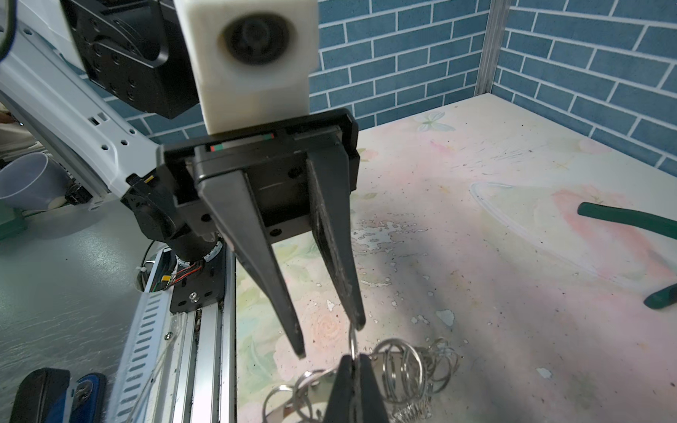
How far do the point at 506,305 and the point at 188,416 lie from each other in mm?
375

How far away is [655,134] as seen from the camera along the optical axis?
427 mm

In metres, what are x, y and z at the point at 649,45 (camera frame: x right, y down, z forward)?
(0.517, -0.261, 0.411)

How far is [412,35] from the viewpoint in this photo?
63.3 centimetres

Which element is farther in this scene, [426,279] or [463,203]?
[463,203]

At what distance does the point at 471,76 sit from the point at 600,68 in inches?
11.86

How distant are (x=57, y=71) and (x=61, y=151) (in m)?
0.40

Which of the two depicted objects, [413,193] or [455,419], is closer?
[455,419]

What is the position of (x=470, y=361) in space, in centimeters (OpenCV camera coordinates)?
(14.0, 14.9, 26.1)

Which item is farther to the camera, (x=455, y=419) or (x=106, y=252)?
(x=106, y=252)

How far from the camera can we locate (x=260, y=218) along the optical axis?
0.378 feet

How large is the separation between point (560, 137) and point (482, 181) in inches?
8.82

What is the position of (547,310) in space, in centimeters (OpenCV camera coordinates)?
(24.3, 10.8, 28.3)

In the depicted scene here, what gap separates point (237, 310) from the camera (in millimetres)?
355

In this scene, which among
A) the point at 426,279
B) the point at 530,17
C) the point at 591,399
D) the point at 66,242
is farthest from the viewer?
the point at 530,17

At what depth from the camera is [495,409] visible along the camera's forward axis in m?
0.23

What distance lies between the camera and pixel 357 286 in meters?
0.11

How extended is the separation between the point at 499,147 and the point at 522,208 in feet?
0.58

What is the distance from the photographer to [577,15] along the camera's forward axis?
1.636 ft

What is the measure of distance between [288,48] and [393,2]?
0.64m

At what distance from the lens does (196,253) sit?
0.40 m

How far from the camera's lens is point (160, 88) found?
17.8cm

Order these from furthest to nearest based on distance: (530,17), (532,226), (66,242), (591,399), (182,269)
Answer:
(530,17), (66,242), (182,269), (532,226), (591,399)
